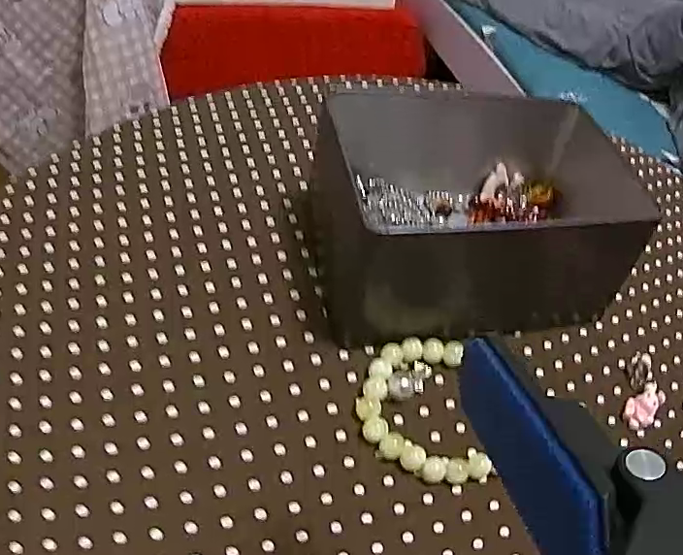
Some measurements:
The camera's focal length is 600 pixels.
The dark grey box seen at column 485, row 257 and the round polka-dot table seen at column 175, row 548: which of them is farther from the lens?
The more distant is the dark grey box.

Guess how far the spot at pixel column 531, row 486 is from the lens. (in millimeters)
The depth is 91 mm.

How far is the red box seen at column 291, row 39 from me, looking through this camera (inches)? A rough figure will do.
Its depth is about 54 in.

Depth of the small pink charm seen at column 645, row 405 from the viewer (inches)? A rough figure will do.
Close to 10 in.

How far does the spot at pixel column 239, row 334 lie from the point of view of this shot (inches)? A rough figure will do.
10 in from the camera.

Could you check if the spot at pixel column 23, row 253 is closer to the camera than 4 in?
No.

